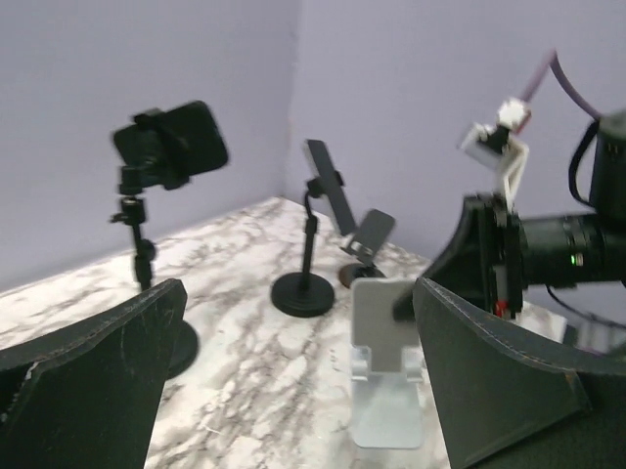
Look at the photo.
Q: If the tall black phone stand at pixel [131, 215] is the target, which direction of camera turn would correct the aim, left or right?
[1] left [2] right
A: 1
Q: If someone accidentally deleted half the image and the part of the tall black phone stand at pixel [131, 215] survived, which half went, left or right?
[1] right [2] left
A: 1
